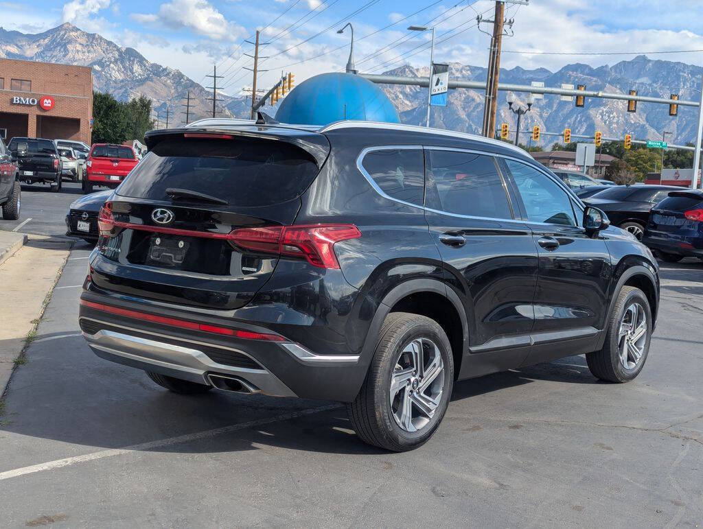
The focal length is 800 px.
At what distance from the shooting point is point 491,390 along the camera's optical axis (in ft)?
20.7

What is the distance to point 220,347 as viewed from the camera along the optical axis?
4121 mm

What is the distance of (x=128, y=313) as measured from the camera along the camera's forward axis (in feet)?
14.6

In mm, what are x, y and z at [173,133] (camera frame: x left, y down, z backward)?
(1036, -763, -4680)

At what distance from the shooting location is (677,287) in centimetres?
1317

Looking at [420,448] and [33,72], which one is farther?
[33,72]

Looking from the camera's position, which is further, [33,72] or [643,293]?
[33,72]

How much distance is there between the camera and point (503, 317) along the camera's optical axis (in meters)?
5.28

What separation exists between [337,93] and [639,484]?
1188 cm

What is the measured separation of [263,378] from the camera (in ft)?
13.5

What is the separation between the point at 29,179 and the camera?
28.2 metres

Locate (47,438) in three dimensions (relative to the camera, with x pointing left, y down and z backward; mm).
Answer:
(1767, 1012, -4668)

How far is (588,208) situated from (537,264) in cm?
97

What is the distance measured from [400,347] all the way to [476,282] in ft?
2.61

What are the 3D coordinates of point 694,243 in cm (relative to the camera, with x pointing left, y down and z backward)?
(-661, -40, -1550)

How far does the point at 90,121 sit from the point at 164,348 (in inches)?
2859

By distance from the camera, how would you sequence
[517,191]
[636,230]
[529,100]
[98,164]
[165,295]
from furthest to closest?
[529,100] → [98,164] → [636,230] → [517,191] → [165,295]

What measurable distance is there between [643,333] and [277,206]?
4.08 meters

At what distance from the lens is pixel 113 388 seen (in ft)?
18.9

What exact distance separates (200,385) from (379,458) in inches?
66.0

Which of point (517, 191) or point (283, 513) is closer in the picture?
point (283, 513)

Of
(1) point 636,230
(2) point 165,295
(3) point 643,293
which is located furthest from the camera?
(1) point 636,230

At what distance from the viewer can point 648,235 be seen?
16438mm
